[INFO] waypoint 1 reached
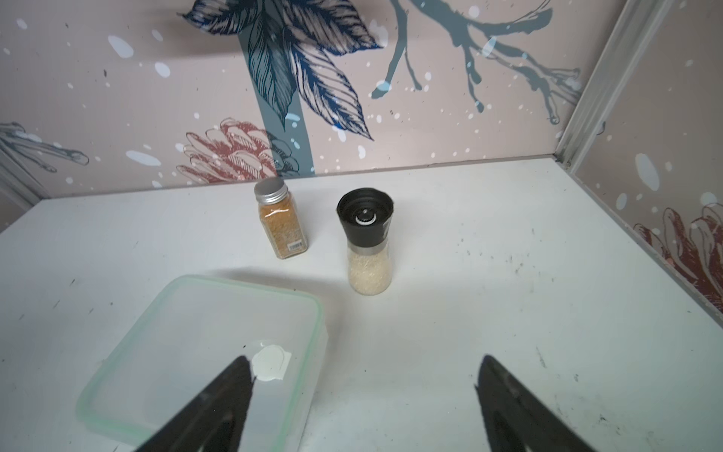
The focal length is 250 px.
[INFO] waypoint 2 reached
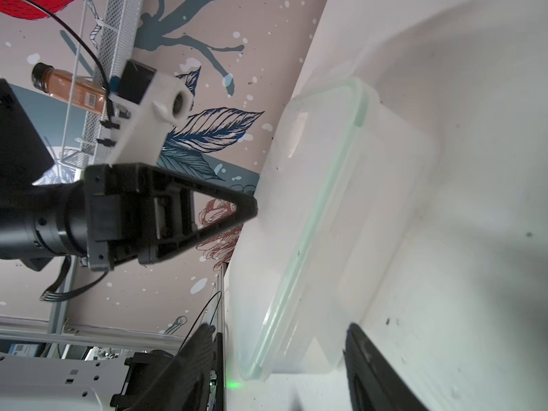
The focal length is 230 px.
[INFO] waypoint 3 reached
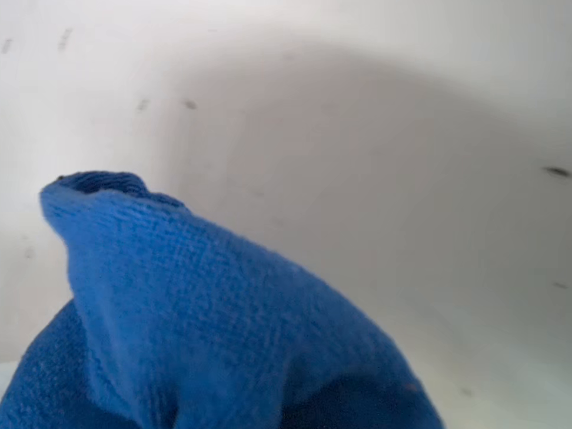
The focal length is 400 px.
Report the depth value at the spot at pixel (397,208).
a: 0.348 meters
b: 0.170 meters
b: 0.170 meters
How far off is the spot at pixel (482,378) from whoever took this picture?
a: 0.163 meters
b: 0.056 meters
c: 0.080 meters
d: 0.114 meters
a: 0.163 meters
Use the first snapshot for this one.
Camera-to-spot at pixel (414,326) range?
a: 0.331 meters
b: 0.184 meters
a: 0.331 meters
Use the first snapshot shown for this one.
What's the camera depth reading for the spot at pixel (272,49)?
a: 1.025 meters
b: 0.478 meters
b: 0.478 meters
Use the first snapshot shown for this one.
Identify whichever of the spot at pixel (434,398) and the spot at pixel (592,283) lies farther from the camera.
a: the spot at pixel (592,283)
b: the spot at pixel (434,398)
a: the spot at pixel (592,283)
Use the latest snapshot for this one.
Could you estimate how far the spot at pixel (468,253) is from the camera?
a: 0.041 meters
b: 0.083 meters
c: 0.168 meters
c: 0.168 meters
